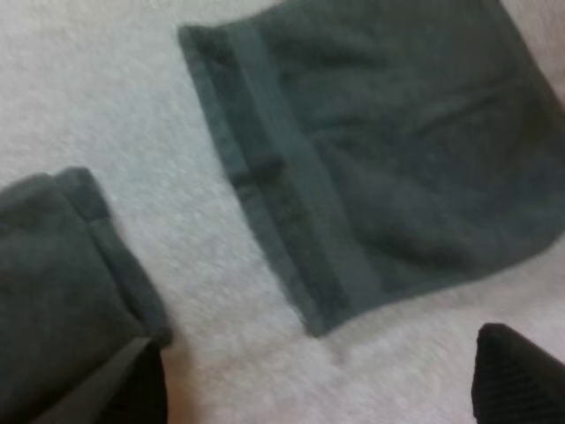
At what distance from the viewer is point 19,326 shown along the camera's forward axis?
13.60 inches

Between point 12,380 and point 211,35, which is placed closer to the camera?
point 12,380

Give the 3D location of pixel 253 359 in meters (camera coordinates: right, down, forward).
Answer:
(-0.030, 0.103, 0.406)

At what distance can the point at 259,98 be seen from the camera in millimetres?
454

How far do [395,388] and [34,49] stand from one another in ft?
1.324

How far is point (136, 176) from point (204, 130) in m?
0.067

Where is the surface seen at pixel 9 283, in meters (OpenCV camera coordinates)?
(-0.187, 0.041, 0.356)

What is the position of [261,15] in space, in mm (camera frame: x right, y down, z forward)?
(-28, -180, 472)

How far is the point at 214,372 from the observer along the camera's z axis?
15.88 inches

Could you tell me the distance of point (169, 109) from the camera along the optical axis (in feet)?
1.478

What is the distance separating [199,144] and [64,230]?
130 mm

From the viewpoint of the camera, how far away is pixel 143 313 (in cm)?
35.7

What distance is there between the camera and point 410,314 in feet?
1.368

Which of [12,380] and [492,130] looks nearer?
[12,380]

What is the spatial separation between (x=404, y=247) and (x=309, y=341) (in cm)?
10.4

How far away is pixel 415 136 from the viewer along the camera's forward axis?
17.57 inches

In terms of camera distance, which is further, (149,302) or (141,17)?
(141,17)

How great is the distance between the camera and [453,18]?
476 millimetres

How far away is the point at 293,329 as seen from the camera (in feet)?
1.352

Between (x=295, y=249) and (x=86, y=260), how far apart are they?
152 mm

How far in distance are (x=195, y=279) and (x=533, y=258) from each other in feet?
0.877
